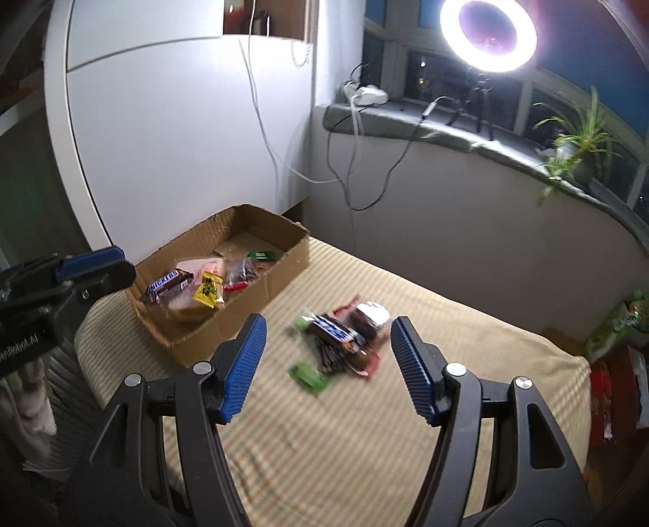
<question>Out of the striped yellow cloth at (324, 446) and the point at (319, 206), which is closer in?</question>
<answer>Pretty sure it's the striped yellow cloth at (324, 446).</answer>
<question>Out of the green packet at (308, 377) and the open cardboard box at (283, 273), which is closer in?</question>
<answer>Pretty sure it's the green packet.</answer>
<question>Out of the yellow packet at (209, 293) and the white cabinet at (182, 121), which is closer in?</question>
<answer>Pretty sure it's the yellow packet.</answer>
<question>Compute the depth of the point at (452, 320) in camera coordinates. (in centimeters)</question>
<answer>Approximately 32.8 cm.</answer>
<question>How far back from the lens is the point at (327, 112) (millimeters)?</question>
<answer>631 mm.</answer>
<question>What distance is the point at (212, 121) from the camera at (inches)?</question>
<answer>Its depth is about 16.3 in.</answer>
